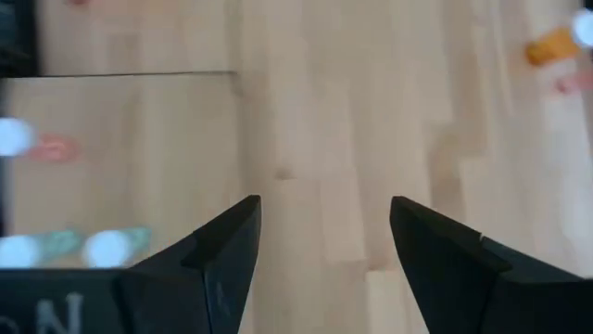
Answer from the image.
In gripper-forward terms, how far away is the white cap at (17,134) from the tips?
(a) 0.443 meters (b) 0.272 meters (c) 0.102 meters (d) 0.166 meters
c
